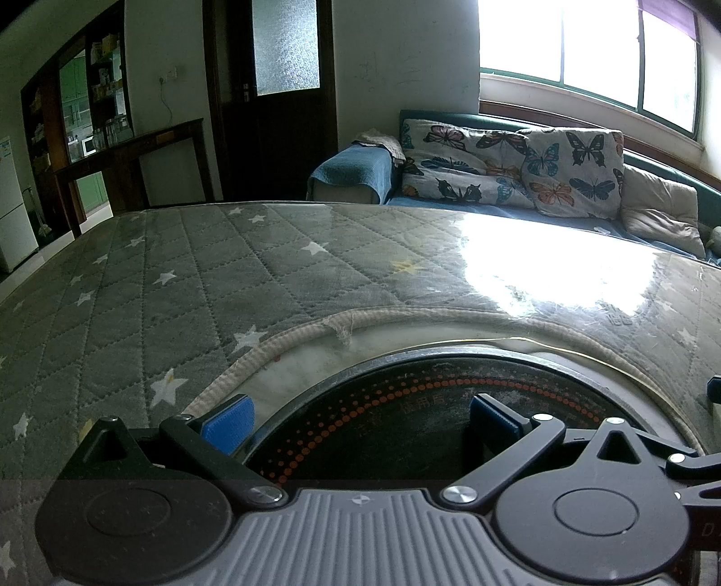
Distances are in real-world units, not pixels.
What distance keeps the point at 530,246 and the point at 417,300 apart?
14.4 centimetres

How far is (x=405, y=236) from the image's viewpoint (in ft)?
0.966

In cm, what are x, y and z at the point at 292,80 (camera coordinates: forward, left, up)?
(172.0, 45.2, 150.8)

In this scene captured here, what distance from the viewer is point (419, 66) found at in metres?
1.332

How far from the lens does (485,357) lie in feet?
0.588

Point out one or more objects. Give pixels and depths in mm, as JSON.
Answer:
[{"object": "quilted cover", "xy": [158, 293], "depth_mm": 236}, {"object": "dark door", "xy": [280, 113], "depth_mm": 1760}, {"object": "round black cooktop", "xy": [406, 428], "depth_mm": 147}]

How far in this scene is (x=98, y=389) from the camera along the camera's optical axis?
15.4cm

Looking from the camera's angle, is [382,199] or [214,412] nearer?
[214,412]

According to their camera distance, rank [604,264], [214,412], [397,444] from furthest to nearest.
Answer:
[604,264] → [397,444] → [214,412]

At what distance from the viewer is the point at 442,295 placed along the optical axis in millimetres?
221

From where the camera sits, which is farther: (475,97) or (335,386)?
(475,97)

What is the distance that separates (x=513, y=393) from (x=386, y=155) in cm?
124.7

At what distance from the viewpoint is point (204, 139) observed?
1.769m

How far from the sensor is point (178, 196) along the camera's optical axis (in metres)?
2.074

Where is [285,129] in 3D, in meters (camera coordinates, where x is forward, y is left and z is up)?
(1.807, 0.486, 1.162)

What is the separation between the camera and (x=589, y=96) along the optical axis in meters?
1.459

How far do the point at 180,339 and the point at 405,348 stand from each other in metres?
0.140

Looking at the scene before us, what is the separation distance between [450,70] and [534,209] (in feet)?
2.745
